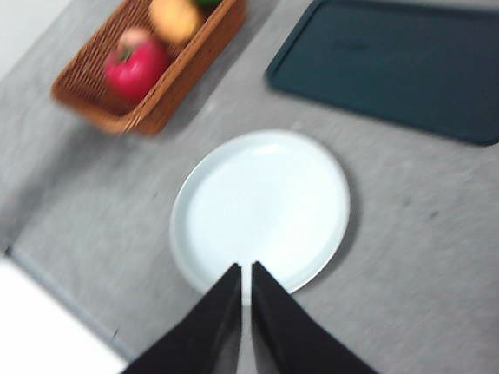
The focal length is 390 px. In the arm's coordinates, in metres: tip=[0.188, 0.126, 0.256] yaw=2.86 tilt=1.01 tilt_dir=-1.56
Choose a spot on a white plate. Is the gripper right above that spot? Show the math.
White plate: pixel (265, 199)
Going straight down, the gripper lands at: (364, 372)
Gap right in the picture ≈ -0.073 m
Gap up in the picture ≈ 0.163 m
Picture right, in the arm's axes = (cos(yaw), sin(yaw)) = (cos(2.86), sin(2.86)) = (-0.961, 0.278)
Picture up, in the arm's axes = (-sin(yaw), cos(yaw)) = (-0.278, -0.961)
Move = gap right × picture right + gap up × picture up = -0.073 × (-0.961, 0.278) + 0.163 × (-0.278, -0.961) = (0.025, -0.177) m
New position = tip + move = (0.188, 0.126) + (0.025, -0.177) = (0.213, -0.051) m
Length of the move = √(0.025² + (-0.177)²) = 0.179 m
Lined up (within 0.02 m)? 0.179 ≥ 0.02, so no
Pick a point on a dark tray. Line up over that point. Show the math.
Dark tray: pixel (431, 68)
Going straight down, the gripper lands at: (364, 372)
Gap right in the picture ≈ 0.111 m
Gap up in the picture ≈ 0.277 m
Picture right, in the arm's axes = (cos(yaw), sin(yaw)) = (cos(2.86), sin(2.86)) = (-0.961, 0.278)
Picture up, in the arm's axes = (-sin(yaw), cos(yaw)) = (-0.278, -0.961)
Move = gap right × picture right + gap up × picture up = 0.111 × (-0.961, 0.278) + 0.277 × (-0.278, -0.961) = (-0.184, -0.235) m
New position = tip + move = (0.188, 0.126) + (-0.184, -0.235) = (0.004, -0.109) m
Length of the move = √((-0.184)² + (-0.235)²) = 0.298 m
Lined up before the move (within 0.02 m)? 0.298 ≥ 0.02, so no
